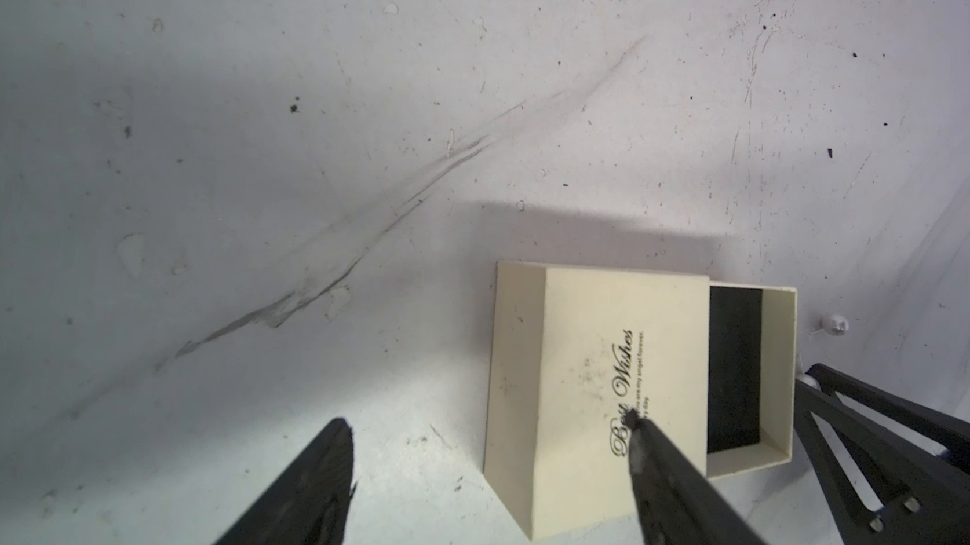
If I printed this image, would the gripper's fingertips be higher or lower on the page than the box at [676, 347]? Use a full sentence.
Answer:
The gripper's fingertips are lower in the image.
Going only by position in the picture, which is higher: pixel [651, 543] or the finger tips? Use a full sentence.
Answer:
In the picture, the finger tips appear higher than pixel [651, 543].
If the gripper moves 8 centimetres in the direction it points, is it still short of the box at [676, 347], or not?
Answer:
No
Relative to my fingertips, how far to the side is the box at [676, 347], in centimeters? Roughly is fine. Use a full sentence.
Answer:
The horizontal offset in the image from the tool tip to the box at [676, 347] is 7 centimetres right.
